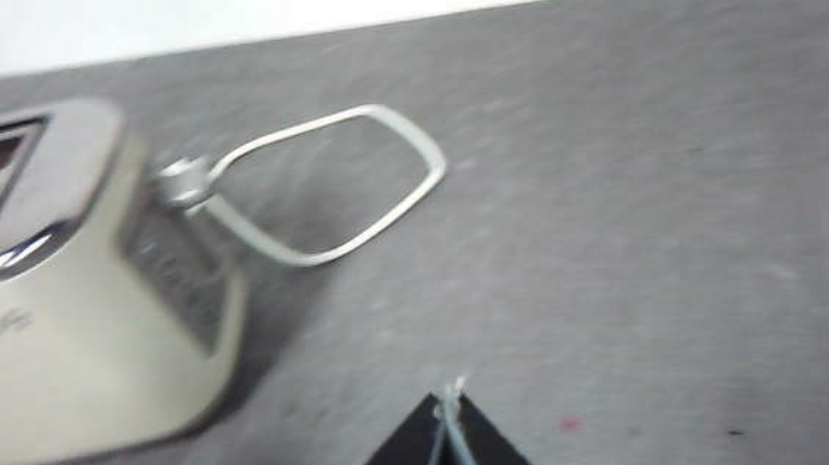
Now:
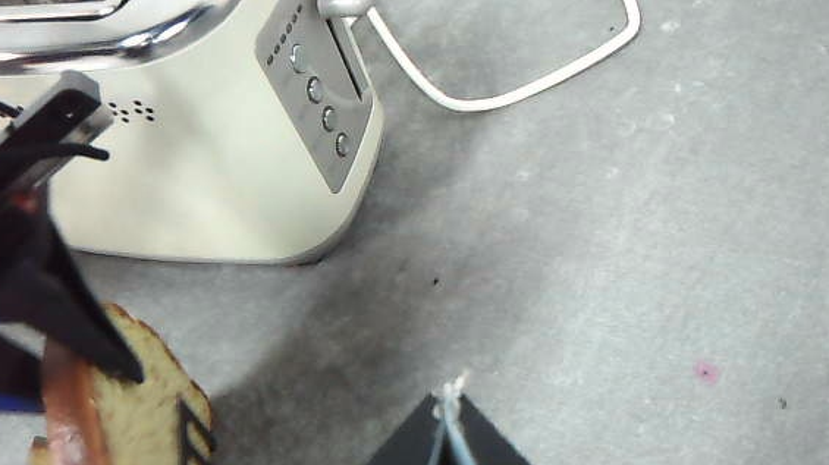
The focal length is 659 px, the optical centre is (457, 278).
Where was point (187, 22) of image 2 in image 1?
[47, 237]
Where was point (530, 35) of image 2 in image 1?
[358, 192]
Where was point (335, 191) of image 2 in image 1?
[209, 356]
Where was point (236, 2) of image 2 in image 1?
[90, 212]
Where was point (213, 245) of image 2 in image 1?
[97, 438]
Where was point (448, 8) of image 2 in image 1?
[281, 184]
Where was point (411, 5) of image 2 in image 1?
[249, 187]
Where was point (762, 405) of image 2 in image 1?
[618, 437]
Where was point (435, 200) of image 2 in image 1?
[305, 345]
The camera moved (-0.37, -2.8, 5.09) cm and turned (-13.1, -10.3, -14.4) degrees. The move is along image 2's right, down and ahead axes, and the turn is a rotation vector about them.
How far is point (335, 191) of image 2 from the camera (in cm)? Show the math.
In image 1: (209, 356)
Lens distortion: small
Corrected for the turn = (209, 356) rotated by (13.1, 10.3, 14.4) degrees = (342, 159)
Parallax in y = 159 - 191 = -32 px
Pixels from centre = 159 - 278 = -119 px
Depth = (focal length * move down - pixels from centre * move ahead) / parallax = (659 * (-2.8) - (-119) * 5.09) / (-32) = (-1845.2 - (-605.71)) / (-32) = -1239.49 / (-32) = 38.7 cm
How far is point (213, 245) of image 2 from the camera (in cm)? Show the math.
In image 1: (97, 438)
Lens distortion: small
Corrected for the turn = (97, 438) rotated by (13.1, 10.3, 14.4) degrees = (234, 208)
Parallax in y = 208 - 245 = -37 px
Pixels from centre = 208 - 278 = -70 px
Depth = (focal length * move down - pixels from centre * move ahead) / parallax = (659 * (-2.8) - (-70) * 5.09) / (-37) = (-1845.2 - (-356.3)) / (-37) = -1488.9 / (-37) = 40.2 cm
